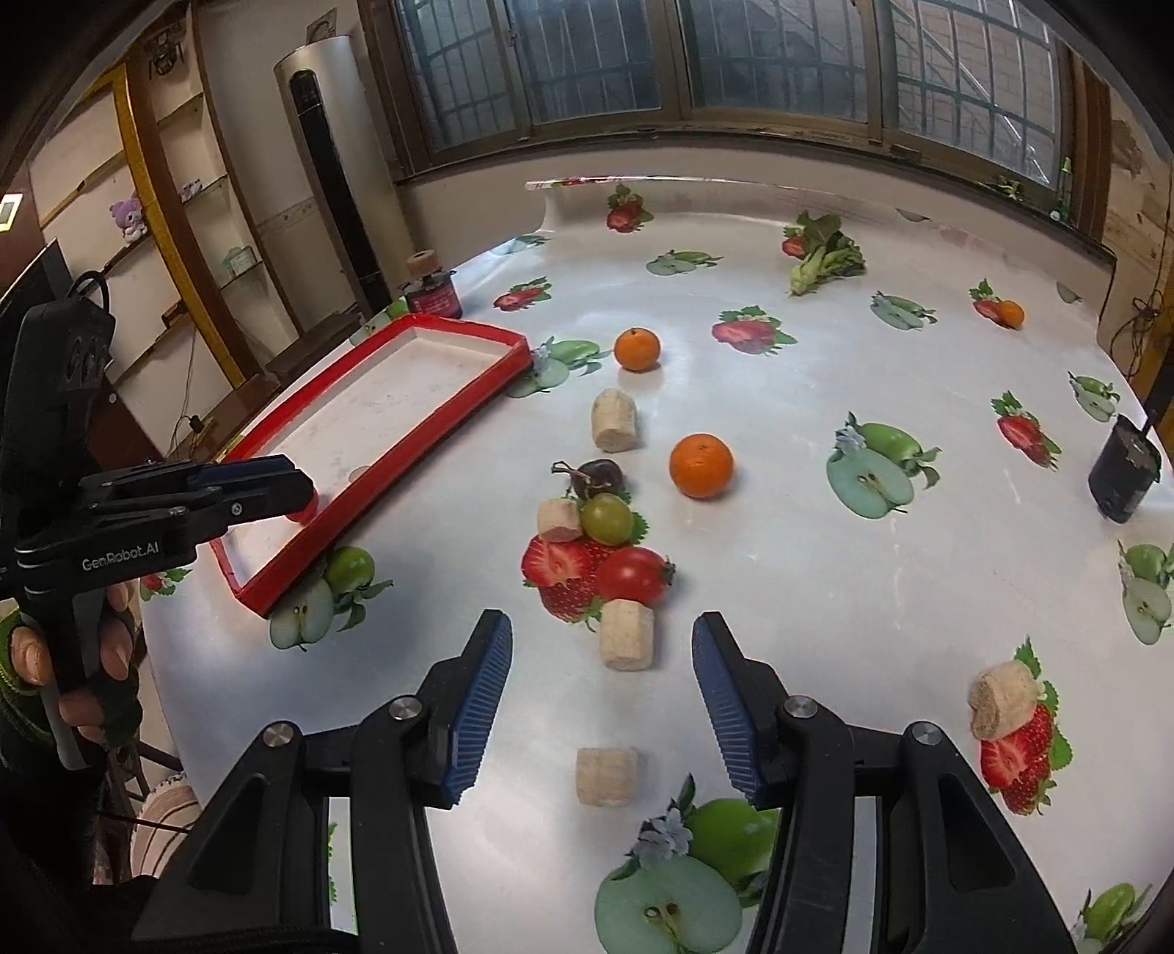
Given the small beige chunk at pixel (605, 773) and the small orange at pixel (698, 461), return the one closer to the camera. Tell me briefly.
Closer: the small beige chunk

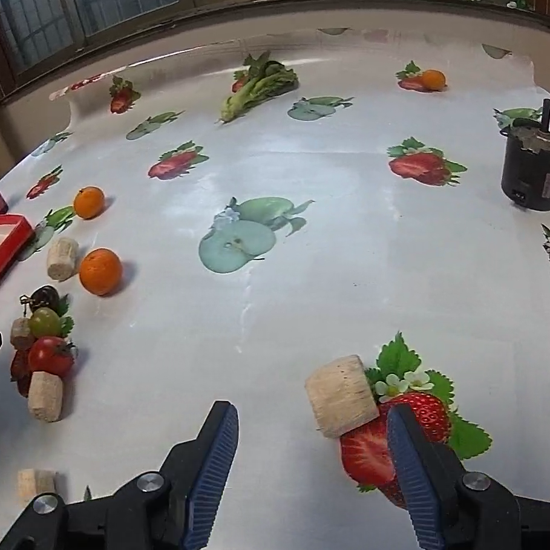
Given the black cylinder at pixel (533, 172) and the small beige chunk at pixel (338, 391), return the one closer to the camera. Tell me briefly.
Closer: the small beige chunk

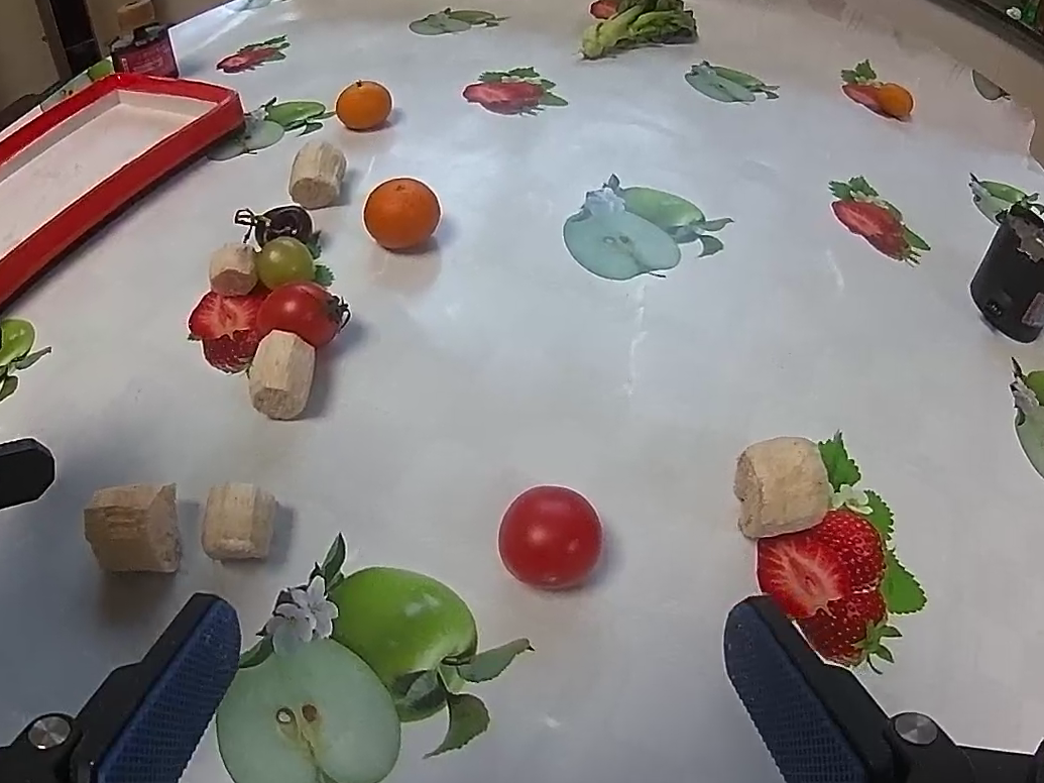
Given the red-rimmed tray at pixel (75, 165) and the red tomato at pixel (552, 534), return the one closer to the camera. Tell me briefly.
Closer: the red tomato

